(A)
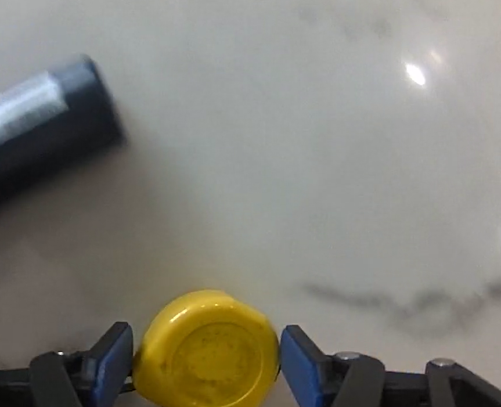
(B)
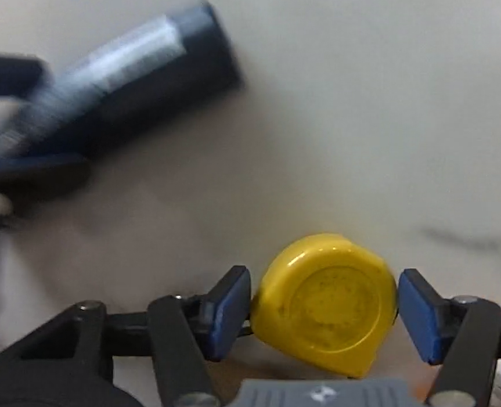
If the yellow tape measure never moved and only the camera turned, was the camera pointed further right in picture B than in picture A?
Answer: no
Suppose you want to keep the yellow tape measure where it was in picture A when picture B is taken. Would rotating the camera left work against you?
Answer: yes
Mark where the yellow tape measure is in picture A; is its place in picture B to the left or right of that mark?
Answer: right
